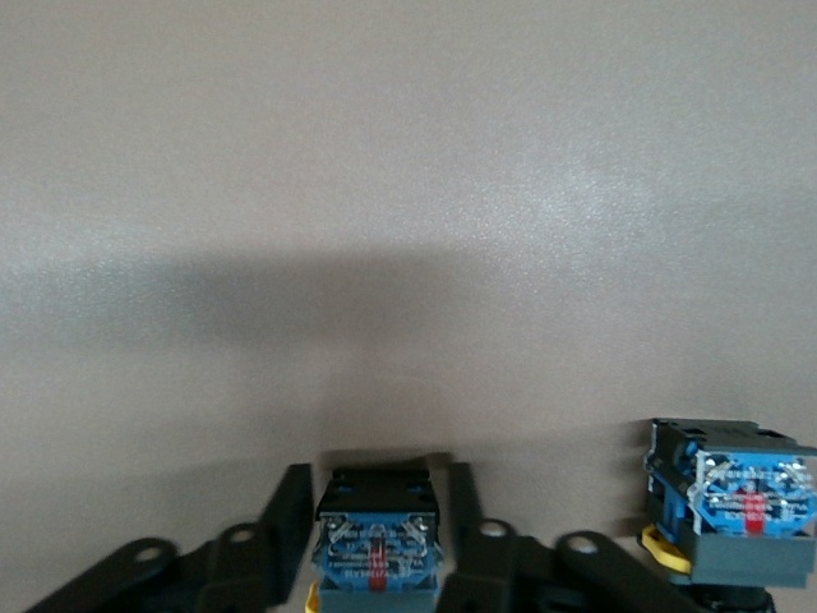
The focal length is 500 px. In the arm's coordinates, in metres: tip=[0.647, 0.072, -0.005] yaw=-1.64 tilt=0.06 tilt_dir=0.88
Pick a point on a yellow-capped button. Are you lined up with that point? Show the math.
Yellow-capped button: at (733, 505)
Going straight down, the gripper lands at: (379, 488)
Error right in the picture: about 0.099 m
Error up in the picture: about 0.009 m (measured in the arm's xy plane; from this camera angle, the point appears below the landing spot)
Picture right, in the arm's axes = (cos(yaw), sin(yaw)) = (cos(-1.64), sin(-1.64)) = (-0.069, -0.998)
Picture up, in the arm's axes = (-sin(yaw), cos(yaw)) = (0.998, -0.069)
Move = error right * picture right + error up * picture up = 0.099 * (-0.069, -0.998) + 0.009 * (0.998, -0.069) = (0.002, -0.099) m
Target = tip + move = (0.647, 0.072) + (0.002, -0.099) = (0.649, -0.027) m
Distance to move = sqrt(0.002^2 + (-0.099)^2) = 0.099 m
Lined up (within 0.02 m)? 0.099 >= 0.02, so no
